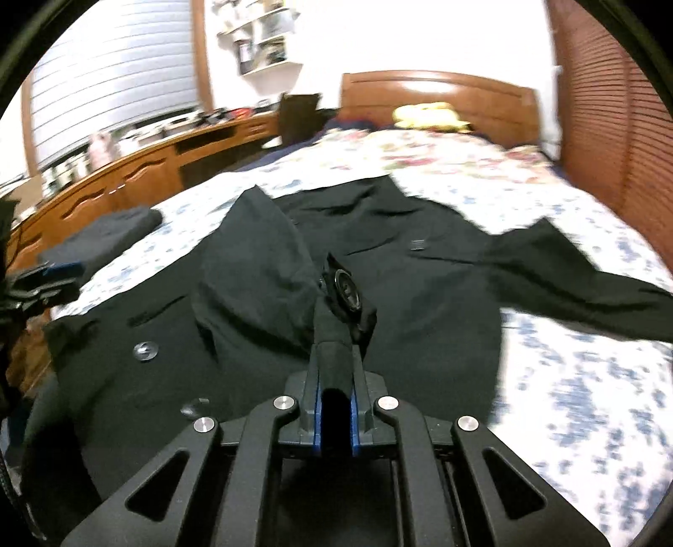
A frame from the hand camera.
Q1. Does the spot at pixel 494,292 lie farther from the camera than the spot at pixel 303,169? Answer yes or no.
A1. no

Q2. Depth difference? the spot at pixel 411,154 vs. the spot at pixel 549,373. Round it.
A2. 80 centimetres

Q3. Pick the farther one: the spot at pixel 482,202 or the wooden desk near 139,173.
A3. the wooden desk near 139,173

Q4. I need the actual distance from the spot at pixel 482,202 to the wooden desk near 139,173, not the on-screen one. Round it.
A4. 142 centimetres

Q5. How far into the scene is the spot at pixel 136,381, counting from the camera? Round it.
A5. 19 centimetres

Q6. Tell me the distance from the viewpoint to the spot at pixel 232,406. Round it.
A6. 17 centimetres

